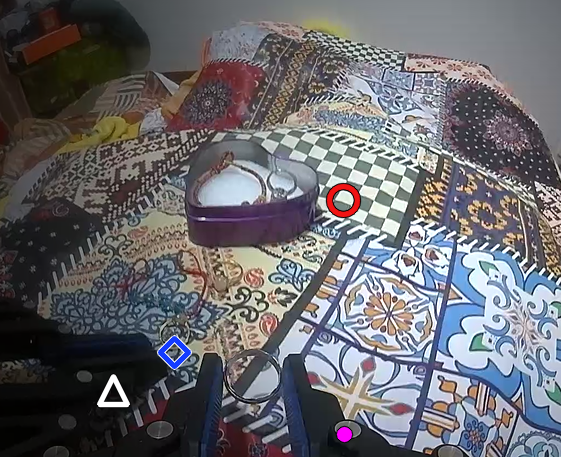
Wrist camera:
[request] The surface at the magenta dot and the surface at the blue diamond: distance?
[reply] It comes to 12.0 cm.
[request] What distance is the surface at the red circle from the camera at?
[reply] 27.5 cm from the camera.
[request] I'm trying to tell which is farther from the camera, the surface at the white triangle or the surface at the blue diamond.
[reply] Probably the surface at the blue diamond.
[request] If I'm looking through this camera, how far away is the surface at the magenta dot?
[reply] 7.1 cm, roughly.
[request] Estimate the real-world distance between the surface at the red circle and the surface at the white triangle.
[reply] Looks like 21.7 cm.
